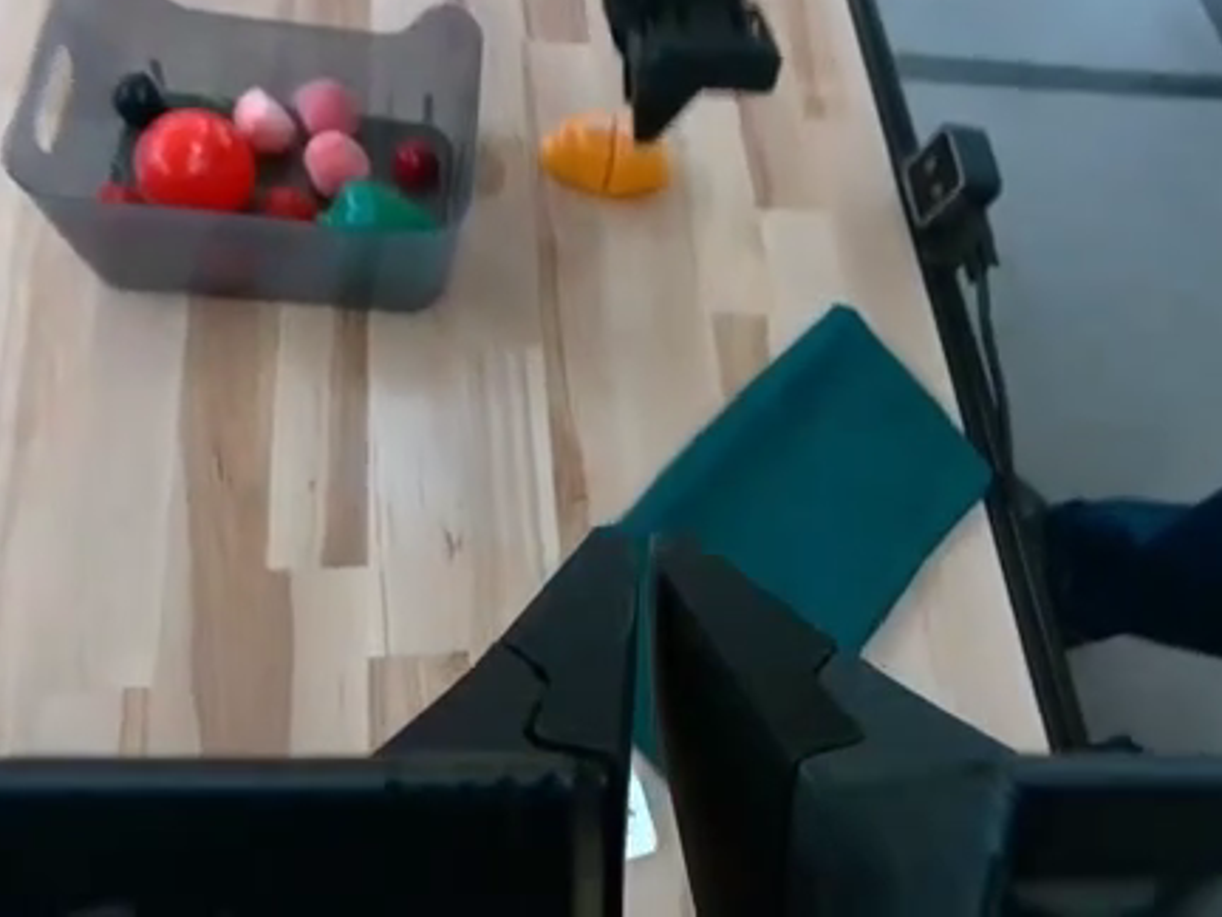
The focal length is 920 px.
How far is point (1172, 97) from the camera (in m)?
1.983
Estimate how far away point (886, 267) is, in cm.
53.3
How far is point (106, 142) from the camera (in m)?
0.468
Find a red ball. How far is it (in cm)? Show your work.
Location: (190, 159)
Opposite edges: (134, 159), (255, 159)
Apparent size = 255 - 134 = 121 px
Physical size ≈ 5.6 cm
Depth = focal length * physical size / apparent size = 920 * 5.6 / 121 = 42.6 cm
